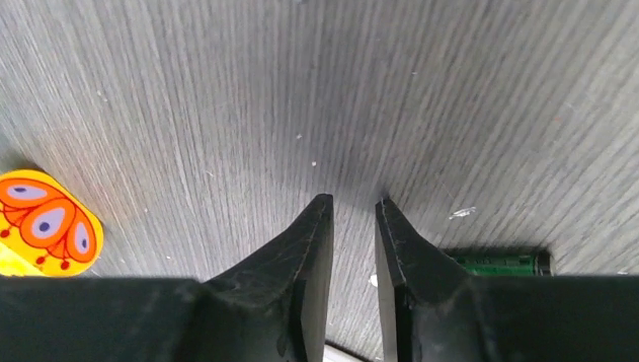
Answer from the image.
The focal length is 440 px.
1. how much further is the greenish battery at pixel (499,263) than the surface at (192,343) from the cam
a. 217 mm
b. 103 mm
b. 103 mm
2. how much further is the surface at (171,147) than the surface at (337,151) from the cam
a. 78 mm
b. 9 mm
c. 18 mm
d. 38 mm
d. 38 mm
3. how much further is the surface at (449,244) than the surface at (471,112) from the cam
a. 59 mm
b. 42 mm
b. 42 mm
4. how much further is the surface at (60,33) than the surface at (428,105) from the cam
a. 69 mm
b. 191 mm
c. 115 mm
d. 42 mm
d. 42 mm
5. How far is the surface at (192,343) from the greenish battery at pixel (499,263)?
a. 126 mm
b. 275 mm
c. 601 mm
a. 126 mm
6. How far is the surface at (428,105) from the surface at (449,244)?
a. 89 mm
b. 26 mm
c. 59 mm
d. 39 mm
c. 59 mm
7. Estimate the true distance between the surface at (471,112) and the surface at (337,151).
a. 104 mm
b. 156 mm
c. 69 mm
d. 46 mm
d. 46 mm
